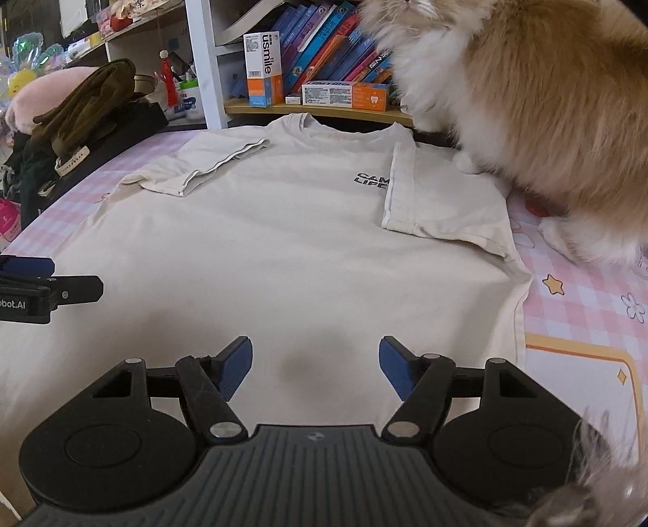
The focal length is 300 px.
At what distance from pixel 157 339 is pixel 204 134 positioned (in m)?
0.446

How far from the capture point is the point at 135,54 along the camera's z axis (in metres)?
0.610

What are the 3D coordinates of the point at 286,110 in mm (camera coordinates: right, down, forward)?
(-49, -283, 482)

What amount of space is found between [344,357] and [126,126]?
65.9 centimetres

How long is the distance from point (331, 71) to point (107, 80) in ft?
1.438

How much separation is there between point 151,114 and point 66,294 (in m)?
0.610

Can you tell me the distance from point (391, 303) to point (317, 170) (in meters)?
0.219

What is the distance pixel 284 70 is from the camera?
1.596ft

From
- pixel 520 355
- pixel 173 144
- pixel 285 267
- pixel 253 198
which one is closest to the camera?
pixel 520 355

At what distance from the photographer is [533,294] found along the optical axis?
0.205 meters

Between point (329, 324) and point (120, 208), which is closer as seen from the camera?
point (329, 324)

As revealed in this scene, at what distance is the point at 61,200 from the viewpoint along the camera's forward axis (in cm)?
40.2

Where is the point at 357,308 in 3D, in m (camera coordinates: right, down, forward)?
(0.031, 0.027, 0.209)

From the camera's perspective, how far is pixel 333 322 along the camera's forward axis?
7.92 inches

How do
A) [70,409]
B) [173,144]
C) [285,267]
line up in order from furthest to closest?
1. [173,144]
2. [285,267]
3. [70,409]

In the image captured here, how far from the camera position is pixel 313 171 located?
14.28 inches

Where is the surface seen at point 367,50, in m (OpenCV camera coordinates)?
(0.091, -0.372, 0.410)

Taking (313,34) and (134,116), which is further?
(134,116)

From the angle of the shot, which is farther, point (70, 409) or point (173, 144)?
point (173, 144)

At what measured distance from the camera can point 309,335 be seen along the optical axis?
196 mm

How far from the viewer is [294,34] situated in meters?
0.432

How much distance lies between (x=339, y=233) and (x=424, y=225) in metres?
0.079

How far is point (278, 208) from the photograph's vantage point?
30.6cm
